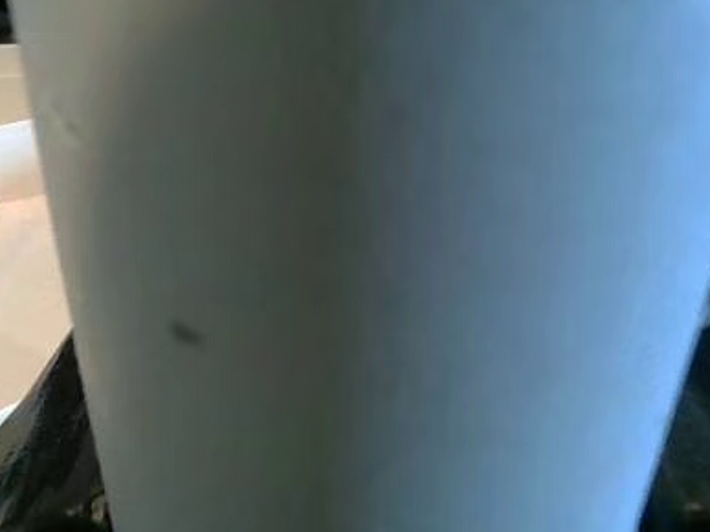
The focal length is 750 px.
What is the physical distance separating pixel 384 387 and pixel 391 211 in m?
0.01

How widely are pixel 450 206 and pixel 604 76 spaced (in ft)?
0.04

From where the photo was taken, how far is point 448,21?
4.3 centimetres

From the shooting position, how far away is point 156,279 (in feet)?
0.17

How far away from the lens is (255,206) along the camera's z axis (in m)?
0.05

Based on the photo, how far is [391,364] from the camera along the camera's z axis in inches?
2.10

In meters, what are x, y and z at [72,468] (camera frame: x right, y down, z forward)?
(-0.024, 0.017, 0.061)

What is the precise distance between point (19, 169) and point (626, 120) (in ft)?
0.89

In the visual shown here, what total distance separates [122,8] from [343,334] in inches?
1.03

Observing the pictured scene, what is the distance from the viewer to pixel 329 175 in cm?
4.7

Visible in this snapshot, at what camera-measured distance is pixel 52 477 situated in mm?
60

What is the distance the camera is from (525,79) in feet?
0.15

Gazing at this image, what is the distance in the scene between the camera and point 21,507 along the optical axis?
0.06 meters

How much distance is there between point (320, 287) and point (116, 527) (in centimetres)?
2.9

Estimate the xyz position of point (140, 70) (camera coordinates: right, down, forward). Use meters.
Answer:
(-0.013, -0.012, 0.044)

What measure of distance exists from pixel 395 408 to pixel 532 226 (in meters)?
0.02

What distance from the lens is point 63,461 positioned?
6.1 cm

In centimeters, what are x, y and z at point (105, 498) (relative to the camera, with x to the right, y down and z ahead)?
(-2.1, 1.9, 6.0)
